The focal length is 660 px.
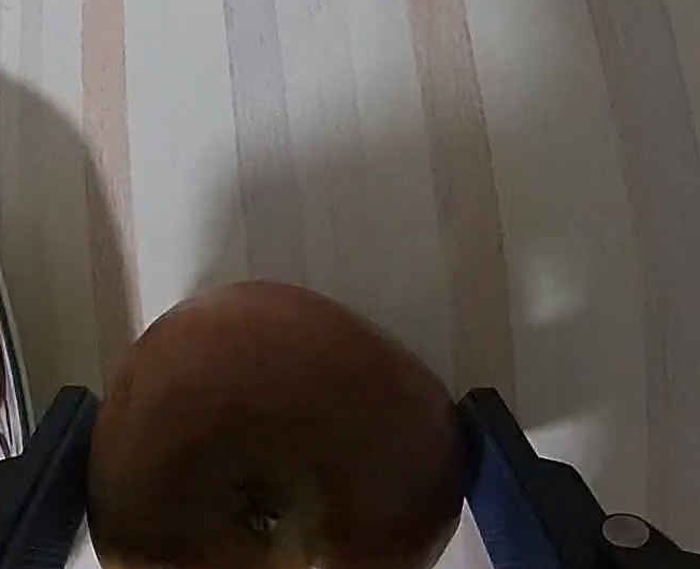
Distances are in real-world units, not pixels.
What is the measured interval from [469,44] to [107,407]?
9.9 centimetres

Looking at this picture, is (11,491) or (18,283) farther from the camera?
(18,283)

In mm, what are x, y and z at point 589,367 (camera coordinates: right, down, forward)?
(48, 17, 127)

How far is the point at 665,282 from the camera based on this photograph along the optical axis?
0.123 m

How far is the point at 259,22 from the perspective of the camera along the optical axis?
13.9 cm

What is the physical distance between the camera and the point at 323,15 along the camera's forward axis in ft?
0.447

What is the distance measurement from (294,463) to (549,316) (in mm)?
64

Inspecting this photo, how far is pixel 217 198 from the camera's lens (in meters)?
0.142

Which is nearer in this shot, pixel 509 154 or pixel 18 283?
pixel 509 154

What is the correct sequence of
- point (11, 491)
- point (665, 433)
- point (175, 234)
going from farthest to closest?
point (175, 234)
point (665, 433)
point (11, 491)

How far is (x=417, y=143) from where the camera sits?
0.133m

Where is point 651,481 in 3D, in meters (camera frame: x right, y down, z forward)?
(0.063, 0.041, 0.124)

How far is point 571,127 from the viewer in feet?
0.414

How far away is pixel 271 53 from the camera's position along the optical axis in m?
0.139

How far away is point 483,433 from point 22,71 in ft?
0.470

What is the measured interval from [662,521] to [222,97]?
0.133m

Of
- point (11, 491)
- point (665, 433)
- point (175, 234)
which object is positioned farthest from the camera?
point (175, 234)

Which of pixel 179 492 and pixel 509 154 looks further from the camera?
pixel 509 154

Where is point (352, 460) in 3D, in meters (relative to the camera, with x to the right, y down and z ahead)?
(0.001, 0.024, 0.090)

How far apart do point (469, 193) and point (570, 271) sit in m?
0.026

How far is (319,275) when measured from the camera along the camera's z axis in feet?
0.453

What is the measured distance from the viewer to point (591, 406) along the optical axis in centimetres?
12.7

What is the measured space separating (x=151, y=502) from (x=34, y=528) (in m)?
0.017
